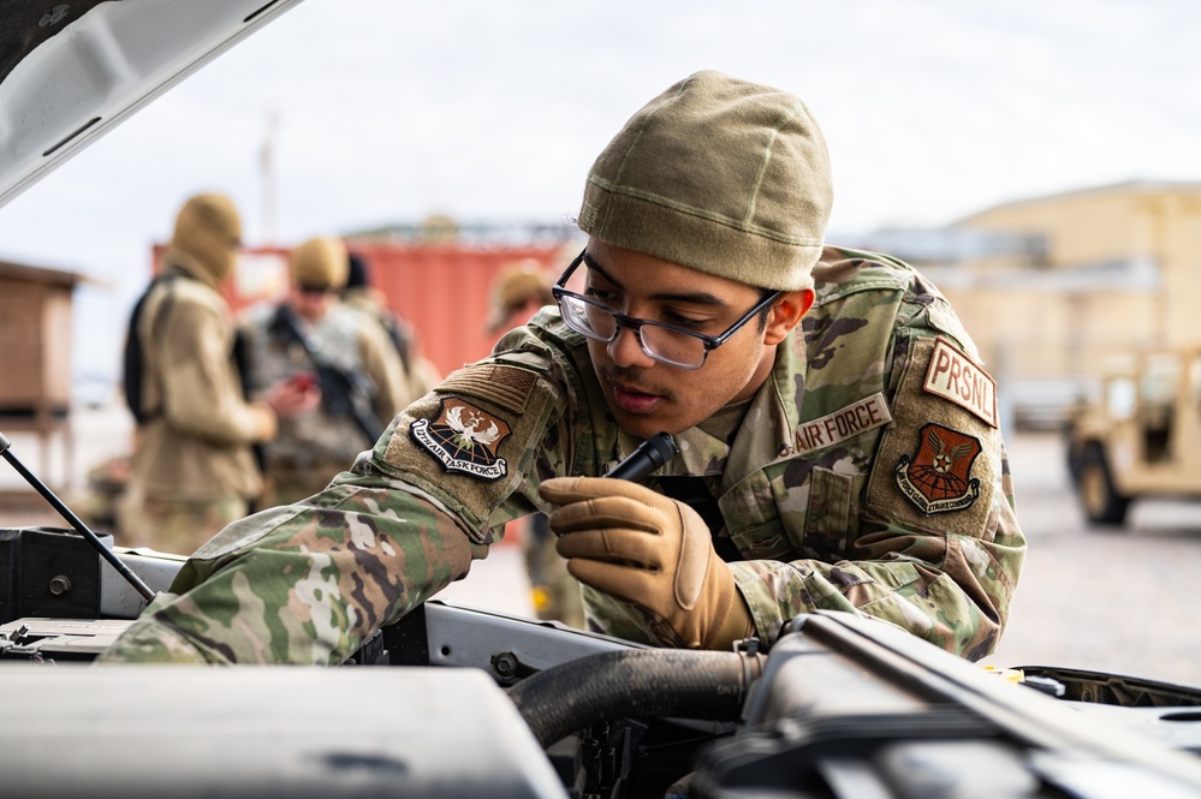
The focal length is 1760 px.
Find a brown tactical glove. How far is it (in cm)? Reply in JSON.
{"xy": [647, 559], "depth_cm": 133.9}
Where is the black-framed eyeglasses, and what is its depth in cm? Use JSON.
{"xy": [644, 329], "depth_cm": 147.2}
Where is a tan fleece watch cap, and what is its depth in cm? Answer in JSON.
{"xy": [718, 182], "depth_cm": 146.5}
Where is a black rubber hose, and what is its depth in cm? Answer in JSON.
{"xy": [634, 690], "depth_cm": 119.6}
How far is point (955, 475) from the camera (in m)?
1.546
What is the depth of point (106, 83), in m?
1.393
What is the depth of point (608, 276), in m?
1.492
